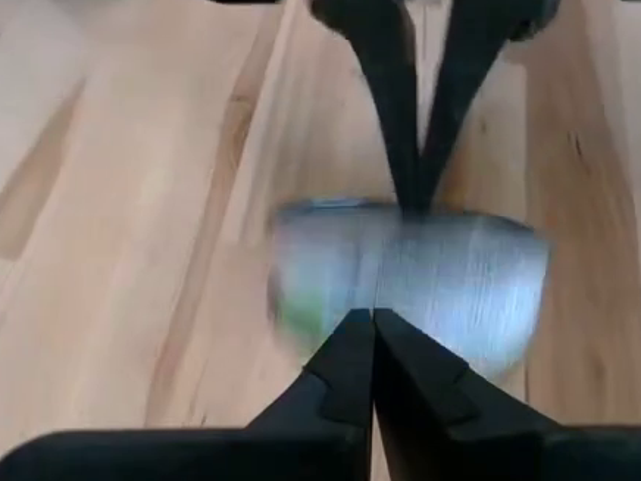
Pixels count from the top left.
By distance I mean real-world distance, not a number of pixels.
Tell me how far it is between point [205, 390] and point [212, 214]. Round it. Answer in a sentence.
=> The distance is about 8 centimetres.
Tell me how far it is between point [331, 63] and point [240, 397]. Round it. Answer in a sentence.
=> The distance is about 17 centimetres.
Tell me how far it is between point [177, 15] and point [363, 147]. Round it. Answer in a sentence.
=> The distance is about 15 centimetres.
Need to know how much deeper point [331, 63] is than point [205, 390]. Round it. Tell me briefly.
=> 6 centimetres.
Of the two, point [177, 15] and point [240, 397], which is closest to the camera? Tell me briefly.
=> Point [240, 397], by the look of it.
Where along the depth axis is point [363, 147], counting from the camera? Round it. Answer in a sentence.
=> It's 23 centimetres away.
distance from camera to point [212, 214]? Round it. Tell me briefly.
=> Roughly 22 centimetres from the viewpoint.
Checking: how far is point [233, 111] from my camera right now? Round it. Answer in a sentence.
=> It's roughly 25 centimetres from the lens.
